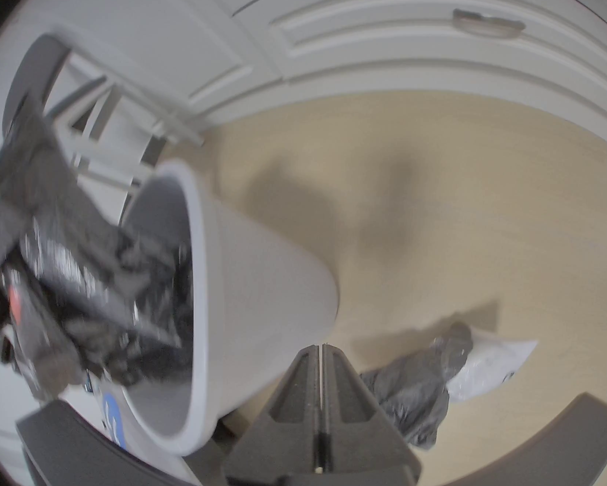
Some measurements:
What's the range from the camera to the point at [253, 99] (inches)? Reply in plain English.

Seen from the camera, the point at [253, 99] lies at a depth of 17.7 in.

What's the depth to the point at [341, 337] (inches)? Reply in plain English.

The distance between the lens and the point at [341, 337] is 10.4 in.

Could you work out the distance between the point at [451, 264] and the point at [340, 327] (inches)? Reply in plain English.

The vector from the point at [451, 264] to the point at [340, 327] has a length of 7.2 in.

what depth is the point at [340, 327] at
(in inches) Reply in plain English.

The depth of the point at [340, 327] is 10.6 in.

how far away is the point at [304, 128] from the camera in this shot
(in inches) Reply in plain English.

From the viewpoint of this photo, the point at [304, 128] is 15.7 in away.

